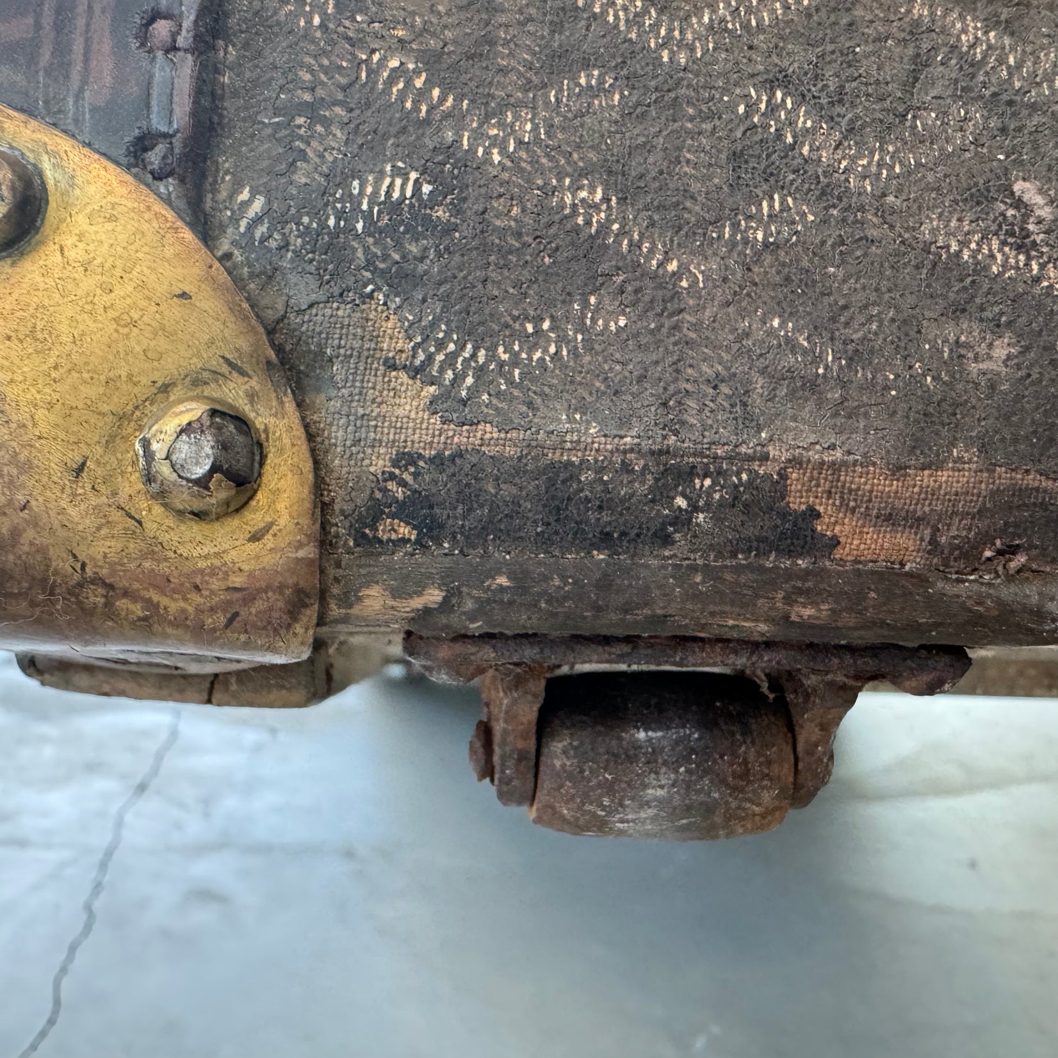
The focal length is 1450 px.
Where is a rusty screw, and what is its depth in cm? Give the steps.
Position in the image: (200, 460)
Edges: (136, 442), (259, 477)
Apparent size = sqrt((259 - 136)^2 + (477 - 442)^2) = 128 px
True size: about 1.0 cm
Distance = focal length * true size / apparent size = 1450 * 1.0 / 128 = 11.3 cm
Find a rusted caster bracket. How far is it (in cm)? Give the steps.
Position in the image: (667, 724)
Edges: (476, 732), (963, 673)
Apparent size = sqrt((963 - 476)^2 + (732 - 673)^2) = 491 px
True size: about 5.0 cm
Distance = focal length * true size / apparent size = 1450 * 5.0 / 491 = 14.8 cm
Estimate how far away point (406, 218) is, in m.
0.125
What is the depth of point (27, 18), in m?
0.122
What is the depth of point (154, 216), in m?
0.121
